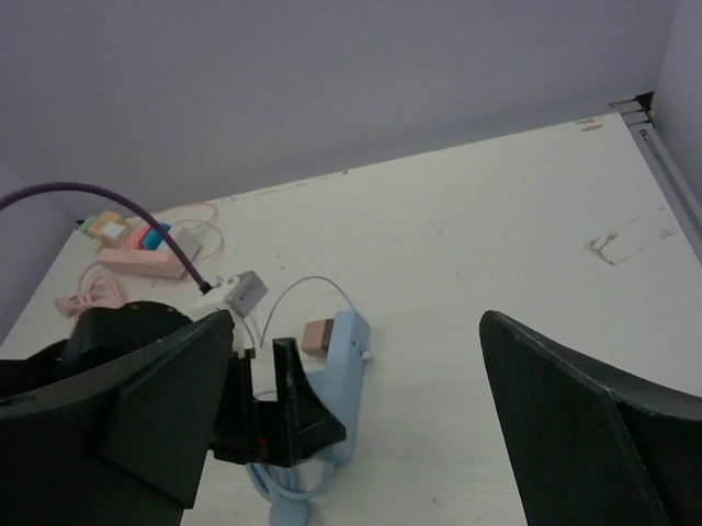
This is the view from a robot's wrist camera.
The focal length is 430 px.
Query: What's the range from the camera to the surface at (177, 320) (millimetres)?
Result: Approx. 284 mm
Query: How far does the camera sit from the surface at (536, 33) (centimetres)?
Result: Approx. 59.9 cm
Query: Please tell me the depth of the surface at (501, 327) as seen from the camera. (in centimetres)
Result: Approx. 13.0 cm
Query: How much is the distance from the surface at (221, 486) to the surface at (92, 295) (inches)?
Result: Approx. 18.7 in
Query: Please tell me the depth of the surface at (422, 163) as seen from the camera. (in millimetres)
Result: Approx. 719 mm
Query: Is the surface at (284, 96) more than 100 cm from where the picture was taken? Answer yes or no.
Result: No
